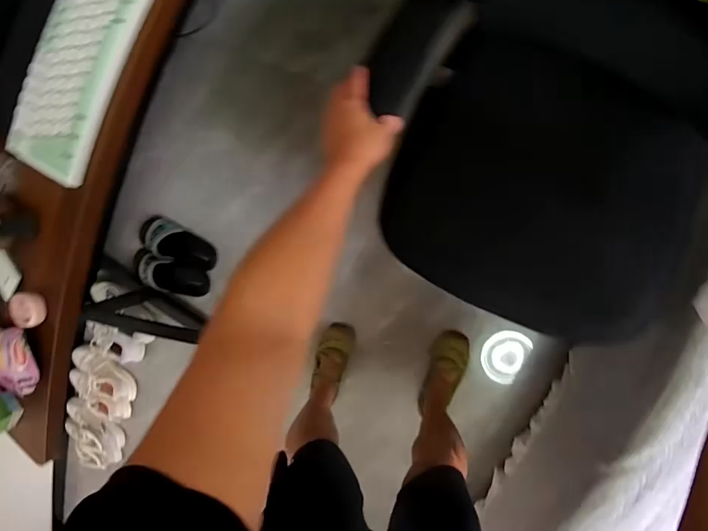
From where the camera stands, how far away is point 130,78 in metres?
0.45

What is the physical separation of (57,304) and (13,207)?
0.14 meters

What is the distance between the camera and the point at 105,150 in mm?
467

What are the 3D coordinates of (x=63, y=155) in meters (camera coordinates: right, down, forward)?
(-0.339, -0.122, 0.444)

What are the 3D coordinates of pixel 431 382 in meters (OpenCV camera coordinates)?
(0.193, 0.295, 1.111)

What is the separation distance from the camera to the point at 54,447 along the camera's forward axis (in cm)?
58.0

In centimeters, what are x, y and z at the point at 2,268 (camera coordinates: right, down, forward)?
(-50.9, 1.5, 52.1)

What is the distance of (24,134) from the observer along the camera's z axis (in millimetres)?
440

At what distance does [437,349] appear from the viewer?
110.9 cm

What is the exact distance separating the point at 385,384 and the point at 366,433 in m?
0.17

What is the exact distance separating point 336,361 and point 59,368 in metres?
0.72

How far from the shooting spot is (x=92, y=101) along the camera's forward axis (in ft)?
1.43

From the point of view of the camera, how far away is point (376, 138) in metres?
0.48

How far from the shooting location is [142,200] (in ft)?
4.13

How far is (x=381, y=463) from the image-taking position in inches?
53.15
